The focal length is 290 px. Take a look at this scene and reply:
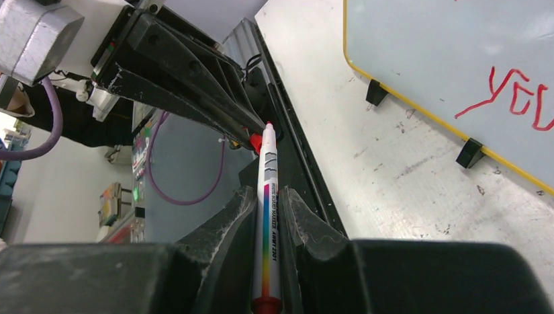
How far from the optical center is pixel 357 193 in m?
0.389

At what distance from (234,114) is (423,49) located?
210 mm

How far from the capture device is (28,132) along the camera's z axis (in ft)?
8.093

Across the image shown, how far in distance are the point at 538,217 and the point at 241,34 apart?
2.162 feet

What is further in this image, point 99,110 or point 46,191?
point 46,191

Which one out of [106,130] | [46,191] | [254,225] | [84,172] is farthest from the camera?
[84,172]

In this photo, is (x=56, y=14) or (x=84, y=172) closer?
(x=56, y=14)

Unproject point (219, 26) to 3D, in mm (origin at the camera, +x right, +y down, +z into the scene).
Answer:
(-144, -326, 724)

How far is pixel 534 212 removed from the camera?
10.42 inches

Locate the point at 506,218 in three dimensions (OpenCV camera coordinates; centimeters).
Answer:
(21.8, 5.9, 27.6)

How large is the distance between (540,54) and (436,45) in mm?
89

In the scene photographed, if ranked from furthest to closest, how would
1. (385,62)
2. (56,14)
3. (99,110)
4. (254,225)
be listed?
(99,110) → (385,62) → (56,14) → (254,225)

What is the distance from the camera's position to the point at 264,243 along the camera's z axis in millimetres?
108

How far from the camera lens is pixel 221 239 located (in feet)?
0.260

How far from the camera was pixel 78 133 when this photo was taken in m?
1.481

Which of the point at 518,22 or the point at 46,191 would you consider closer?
the point at 518,22

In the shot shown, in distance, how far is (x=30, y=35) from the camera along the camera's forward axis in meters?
0.146

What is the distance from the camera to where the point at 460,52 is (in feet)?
0.867

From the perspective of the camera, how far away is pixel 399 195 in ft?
1.150

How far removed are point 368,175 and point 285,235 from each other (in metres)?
0.302

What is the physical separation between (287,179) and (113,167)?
264.6cm

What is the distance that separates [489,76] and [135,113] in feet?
3.584

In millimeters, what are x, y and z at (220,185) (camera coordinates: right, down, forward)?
(-115, 59, 596)
